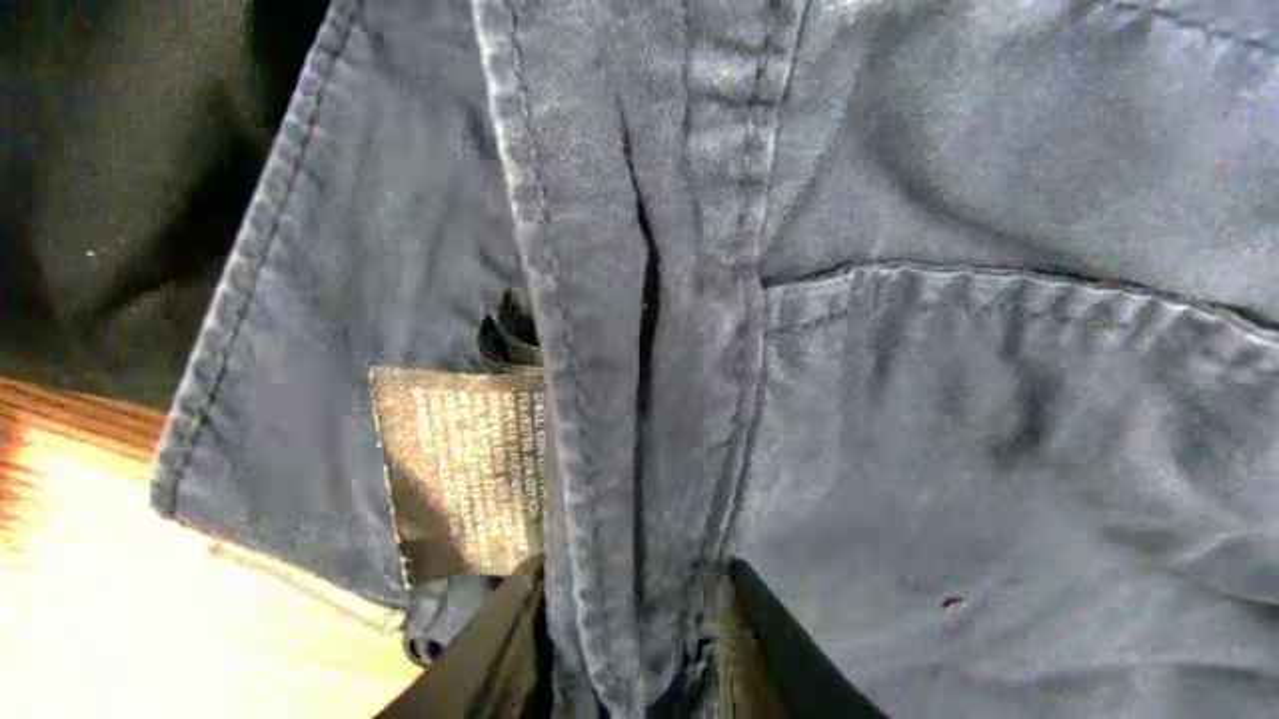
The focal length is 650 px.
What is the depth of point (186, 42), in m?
0.085
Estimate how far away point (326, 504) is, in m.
0.126
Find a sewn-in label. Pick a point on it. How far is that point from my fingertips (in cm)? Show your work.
Where the fingertips would meet: pixel (634, 591), depth ~ 9.5 cm
Sewn-in label: pixel (460, 420), depth ~ 12.9 cm
Ahead = object depth - fingertip depth = 12.9 - 9.5 = 3.4 cm
Right of the fingertips ~ -3.5 cm
Down from the fingertips ~ -2.2 cm
Total distance = sqrt(ahead**2 + right**2 + down**2) = sqrt(3.4**2 + (-3.5)**2 + (-2.2)**2) = 5.4 cm
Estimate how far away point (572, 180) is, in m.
0.115
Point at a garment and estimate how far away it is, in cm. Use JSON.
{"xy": [876, 222], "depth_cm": 13.9}
